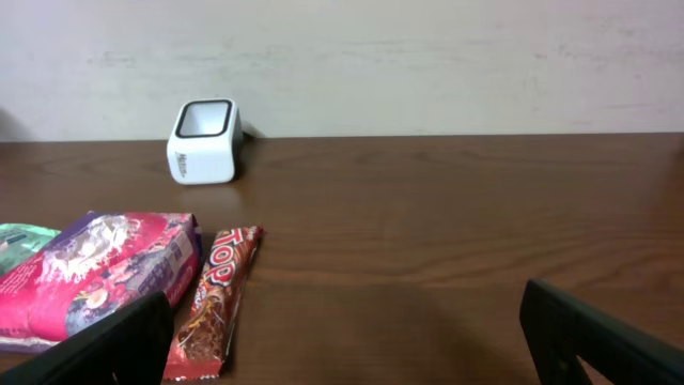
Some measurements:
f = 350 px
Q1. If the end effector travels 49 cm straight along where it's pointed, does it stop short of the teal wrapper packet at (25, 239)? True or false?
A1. False.

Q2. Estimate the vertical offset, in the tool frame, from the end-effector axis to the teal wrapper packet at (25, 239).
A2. 10.8 cm down.

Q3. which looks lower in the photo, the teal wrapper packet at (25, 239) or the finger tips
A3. The finger tips.

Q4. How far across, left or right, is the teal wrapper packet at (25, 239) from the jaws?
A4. 30.4 cm to the left.

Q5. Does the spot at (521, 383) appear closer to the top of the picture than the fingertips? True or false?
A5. False.

